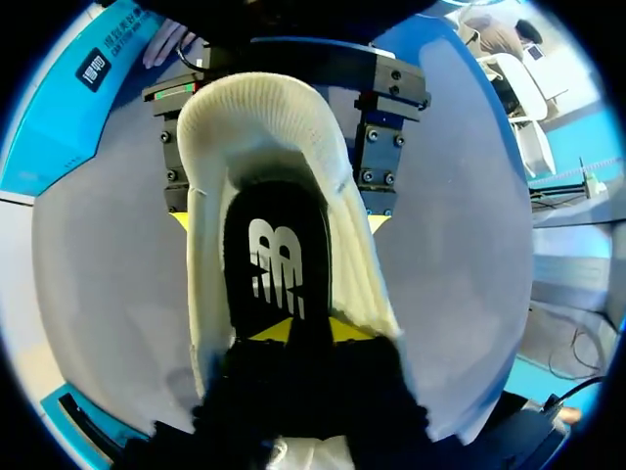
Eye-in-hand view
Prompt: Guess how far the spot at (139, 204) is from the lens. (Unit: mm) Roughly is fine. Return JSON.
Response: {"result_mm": 140}

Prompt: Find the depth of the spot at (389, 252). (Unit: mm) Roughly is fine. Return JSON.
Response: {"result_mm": 162}

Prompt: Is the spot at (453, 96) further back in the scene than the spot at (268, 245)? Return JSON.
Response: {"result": true}

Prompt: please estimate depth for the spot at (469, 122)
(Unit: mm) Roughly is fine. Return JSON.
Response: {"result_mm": 180}

